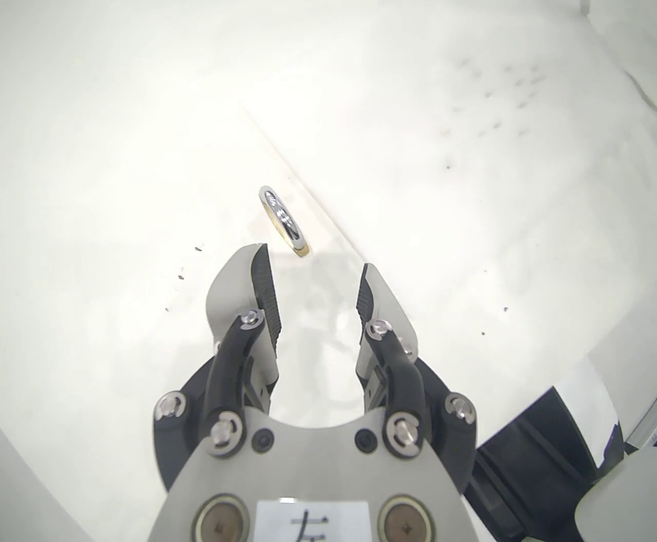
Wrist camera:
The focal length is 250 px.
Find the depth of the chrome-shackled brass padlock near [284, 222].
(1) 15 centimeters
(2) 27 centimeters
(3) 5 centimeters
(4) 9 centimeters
1
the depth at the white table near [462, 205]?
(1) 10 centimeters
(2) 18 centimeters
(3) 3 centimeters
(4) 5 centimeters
2
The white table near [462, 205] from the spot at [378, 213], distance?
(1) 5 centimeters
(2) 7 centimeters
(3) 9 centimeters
2
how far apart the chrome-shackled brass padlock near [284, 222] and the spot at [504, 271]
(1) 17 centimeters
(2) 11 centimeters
1
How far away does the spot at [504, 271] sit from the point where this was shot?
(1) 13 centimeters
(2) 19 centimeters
2
